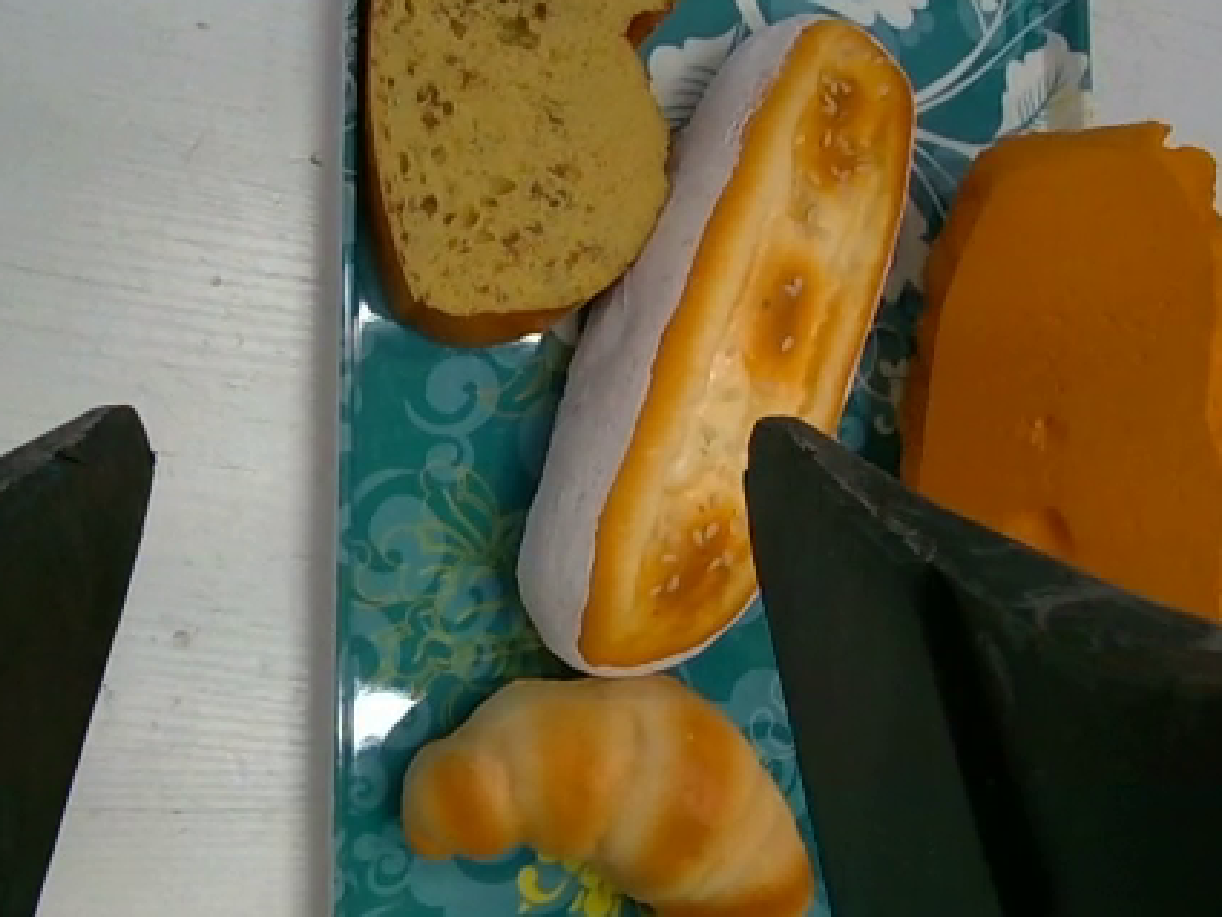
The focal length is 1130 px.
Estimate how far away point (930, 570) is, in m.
0.091
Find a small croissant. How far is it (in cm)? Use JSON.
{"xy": [628, 777], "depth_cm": 27.6}
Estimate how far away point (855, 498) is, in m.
0.111
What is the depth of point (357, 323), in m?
0.311
